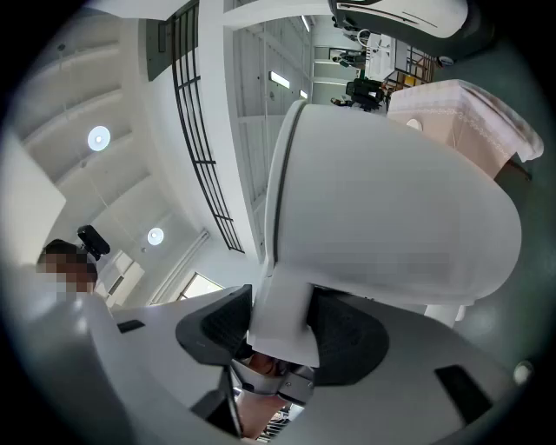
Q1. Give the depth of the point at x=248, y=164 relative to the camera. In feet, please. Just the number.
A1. 8.8

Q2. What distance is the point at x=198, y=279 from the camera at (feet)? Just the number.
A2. 12.8

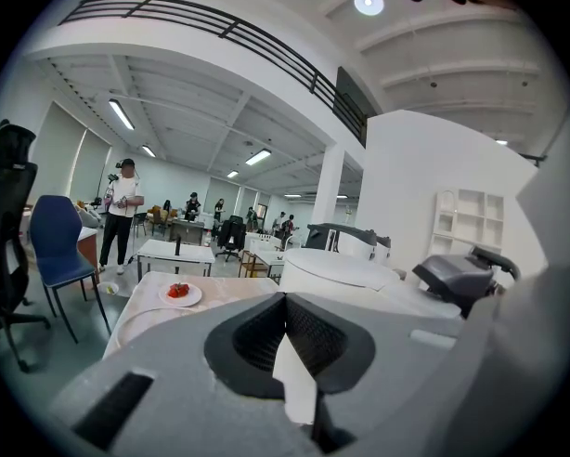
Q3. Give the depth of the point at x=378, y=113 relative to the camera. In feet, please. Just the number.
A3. 10.6

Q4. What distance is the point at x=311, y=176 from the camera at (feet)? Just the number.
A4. 14.0

